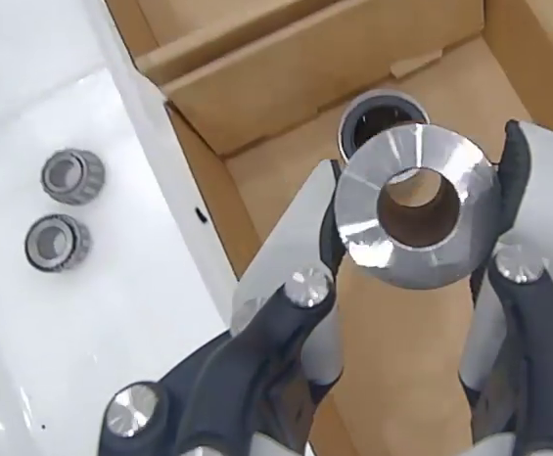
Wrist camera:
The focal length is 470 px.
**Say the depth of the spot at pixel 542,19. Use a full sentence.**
Relative to the camera, the spot at pixel 542,19 sits at a depth of 22 centimeters.

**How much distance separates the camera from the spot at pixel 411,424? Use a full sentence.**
The camera is separated from the spot at pixel 411,424 by 29 centimeters.

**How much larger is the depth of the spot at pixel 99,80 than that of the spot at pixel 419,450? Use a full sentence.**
The distance from the camera to the spot at pixel 99,80 exceeds that to the spot at pixel 419,450 by 8 centimeters.

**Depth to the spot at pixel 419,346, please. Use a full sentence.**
The picture puts the spot at pixel 419,346 at a depth of 30 centimeters.

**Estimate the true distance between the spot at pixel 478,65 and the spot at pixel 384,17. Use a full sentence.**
The spot at pixel 478,65 and the spot at pixel 384,17 sit about 8 centimeters from each other.

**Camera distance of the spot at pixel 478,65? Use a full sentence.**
In this image, the depth of the spot at pixel 478,65 is roughly 29 centimeters.

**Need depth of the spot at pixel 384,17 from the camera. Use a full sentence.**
From the viewpoint of this photo, the spot at pixel 384,17 is 26 centimeters away.

